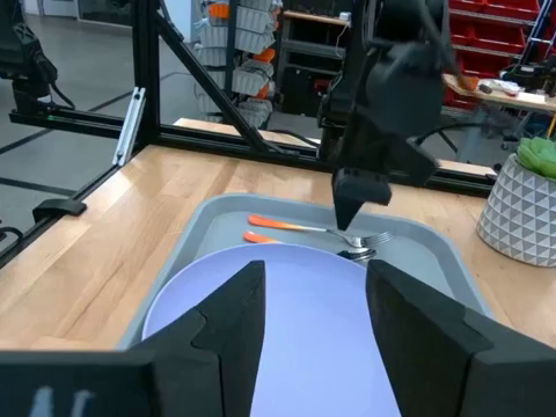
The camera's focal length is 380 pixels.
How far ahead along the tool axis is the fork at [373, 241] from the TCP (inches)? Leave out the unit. 15.0
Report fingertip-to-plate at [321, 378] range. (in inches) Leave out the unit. 9.7
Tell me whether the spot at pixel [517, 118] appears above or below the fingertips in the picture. above
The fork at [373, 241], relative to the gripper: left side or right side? right
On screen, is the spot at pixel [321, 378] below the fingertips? yes
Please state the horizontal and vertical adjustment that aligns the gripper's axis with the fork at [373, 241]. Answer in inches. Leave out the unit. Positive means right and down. [4.8, 6.5]
